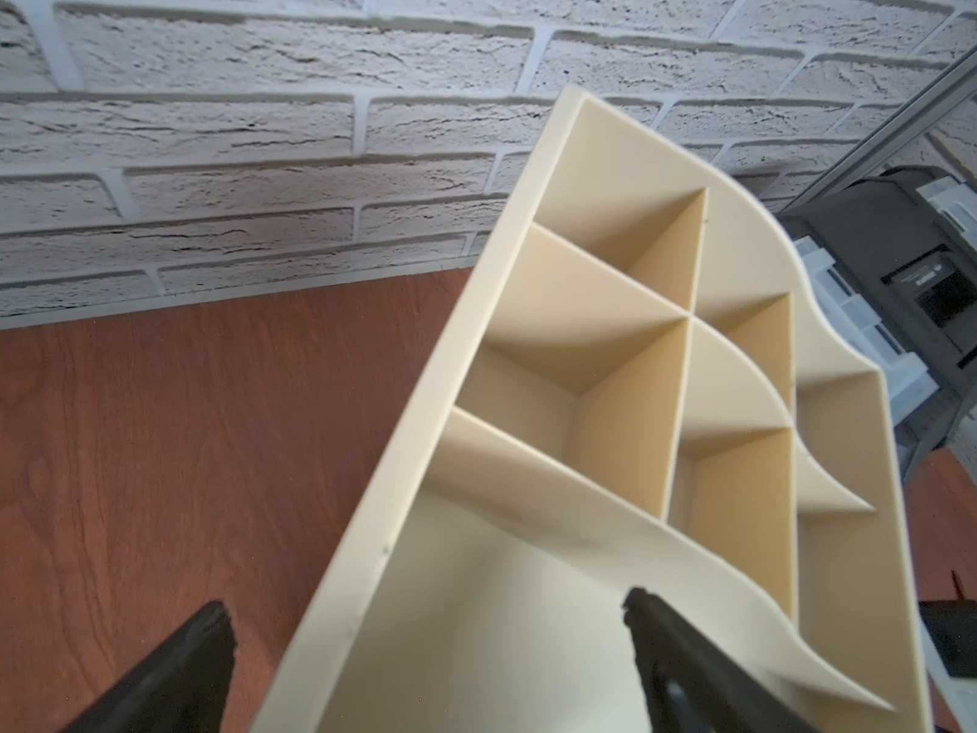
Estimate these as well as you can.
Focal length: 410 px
Is the beige organizer near column 587, row 305 inside 7 inches of the manipulator's finger tips?
Answer:
yes
